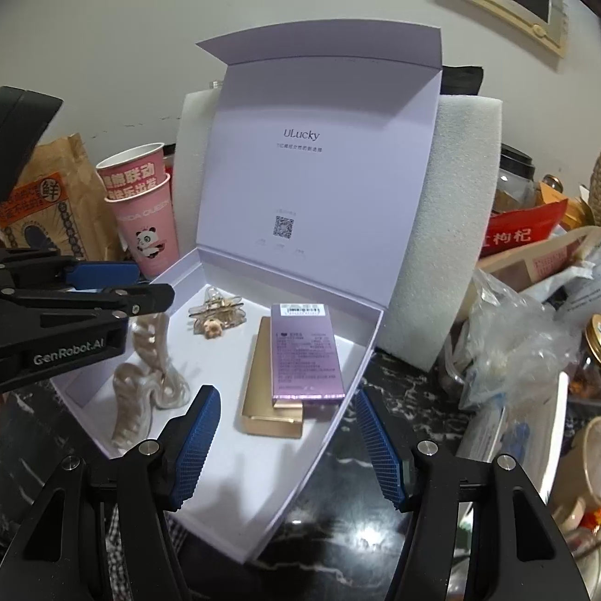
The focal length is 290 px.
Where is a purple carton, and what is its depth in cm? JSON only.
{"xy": [305, 368], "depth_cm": 20.4}
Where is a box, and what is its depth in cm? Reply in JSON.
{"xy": [321, 136], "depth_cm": 21.4}
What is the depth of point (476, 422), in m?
0.196
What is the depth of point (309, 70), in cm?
19.3
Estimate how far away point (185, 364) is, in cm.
27.1
